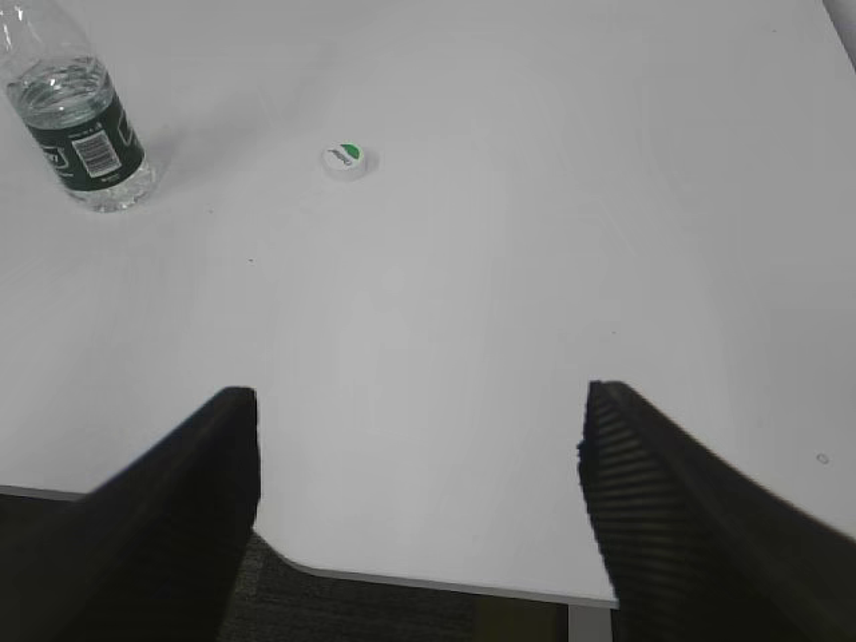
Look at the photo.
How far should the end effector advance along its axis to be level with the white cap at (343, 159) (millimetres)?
Still 397 mm.
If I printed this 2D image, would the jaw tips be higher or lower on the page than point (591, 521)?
In the 2D image, the jaw tips appear higher than point (591, 521).
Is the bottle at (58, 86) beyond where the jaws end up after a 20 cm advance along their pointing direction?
yes
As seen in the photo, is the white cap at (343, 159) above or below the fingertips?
The white cap at (343, 159) appears above the fingertips in the photo.
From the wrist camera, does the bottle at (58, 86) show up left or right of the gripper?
left
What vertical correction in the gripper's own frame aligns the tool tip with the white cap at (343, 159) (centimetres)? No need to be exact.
Move 4 cm down.
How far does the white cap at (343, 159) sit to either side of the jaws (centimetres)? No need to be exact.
5 cm to the left.
